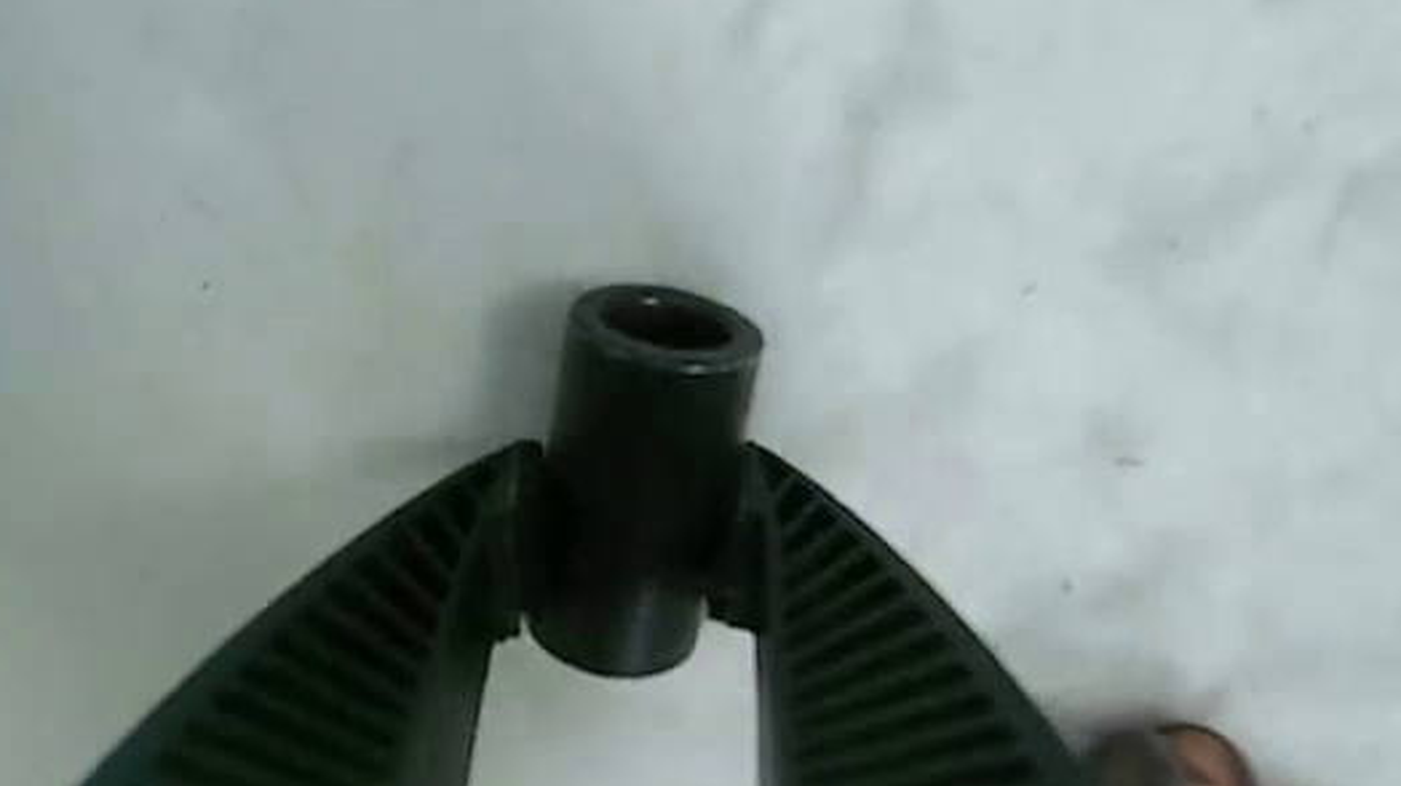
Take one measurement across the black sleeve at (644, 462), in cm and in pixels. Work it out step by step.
Actual span ≈ 4.4 cm
Edges: (614, 674), (670, 288)
Span in the image = sqrt((670 - 614)^2 + (674 - 288)^2) = 390 px
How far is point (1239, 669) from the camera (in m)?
0.155
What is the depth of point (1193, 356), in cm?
14.2
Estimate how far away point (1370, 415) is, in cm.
14.3
